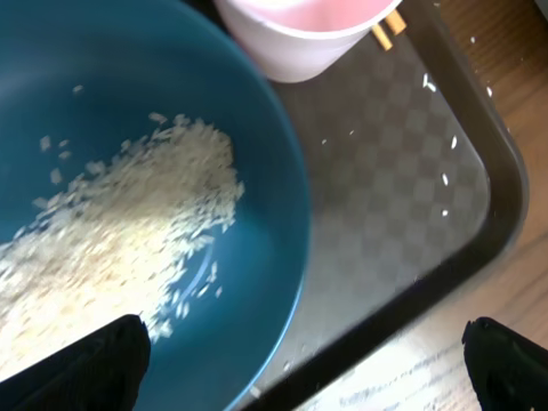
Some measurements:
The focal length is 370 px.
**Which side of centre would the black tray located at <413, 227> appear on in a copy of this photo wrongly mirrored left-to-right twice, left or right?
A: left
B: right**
B

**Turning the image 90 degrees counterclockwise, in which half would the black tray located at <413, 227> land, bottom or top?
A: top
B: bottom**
A

